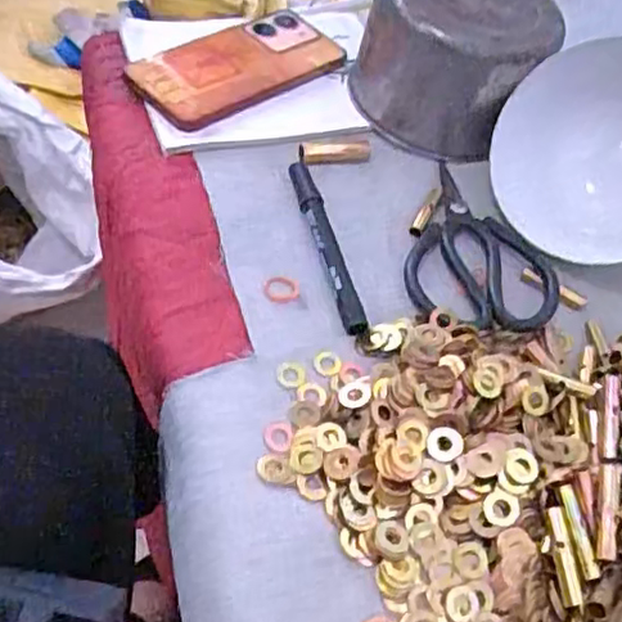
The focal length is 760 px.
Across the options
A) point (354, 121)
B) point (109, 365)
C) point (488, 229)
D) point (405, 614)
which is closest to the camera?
point (405, 614)

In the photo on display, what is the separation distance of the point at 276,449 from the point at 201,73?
0.277 meters

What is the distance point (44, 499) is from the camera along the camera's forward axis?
38.8 centimetres

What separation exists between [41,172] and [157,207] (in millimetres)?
318

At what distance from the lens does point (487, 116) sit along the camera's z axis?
51.1 centimetres

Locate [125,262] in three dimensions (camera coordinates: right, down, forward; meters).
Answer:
(-0.111, -0.029, 0.462)

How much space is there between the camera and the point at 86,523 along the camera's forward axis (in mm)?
397

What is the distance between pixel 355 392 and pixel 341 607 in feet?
0.340

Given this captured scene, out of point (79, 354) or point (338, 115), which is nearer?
point (79, 354)

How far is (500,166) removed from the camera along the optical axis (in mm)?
514

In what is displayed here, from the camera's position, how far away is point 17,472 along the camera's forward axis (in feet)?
1.251

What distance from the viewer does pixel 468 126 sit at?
51.8 centimetres

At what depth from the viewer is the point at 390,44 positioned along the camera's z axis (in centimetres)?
51.6

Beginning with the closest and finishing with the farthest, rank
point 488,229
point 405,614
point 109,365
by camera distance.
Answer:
1. point 405,614
2. point 109,365
3. point 488,229

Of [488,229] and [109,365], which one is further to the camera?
[488,229]

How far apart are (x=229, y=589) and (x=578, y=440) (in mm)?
187

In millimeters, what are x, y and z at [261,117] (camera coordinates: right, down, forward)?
(-34, -135, 528)

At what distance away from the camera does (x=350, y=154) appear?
52.4cm

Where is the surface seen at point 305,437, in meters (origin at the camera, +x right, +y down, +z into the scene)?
(-0.003, 0.064, 0.388)

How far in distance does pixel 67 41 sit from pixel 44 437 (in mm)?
634

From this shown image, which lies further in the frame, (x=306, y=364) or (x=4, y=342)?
(x=306, y=364)

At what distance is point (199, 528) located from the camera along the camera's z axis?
37.3 cm

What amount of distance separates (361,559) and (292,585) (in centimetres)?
3.4
